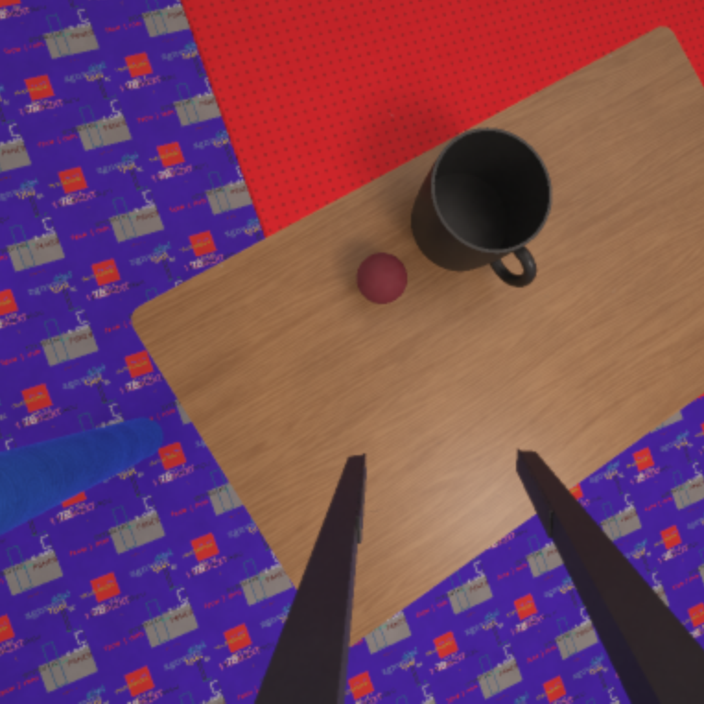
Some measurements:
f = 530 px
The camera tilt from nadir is 7 deg.
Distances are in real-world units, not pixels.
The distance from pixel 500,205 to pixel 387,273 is 13 cm.
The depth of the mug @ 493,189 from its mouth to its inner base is 7 cm.
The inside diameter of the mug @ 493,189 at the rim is 8 cm.
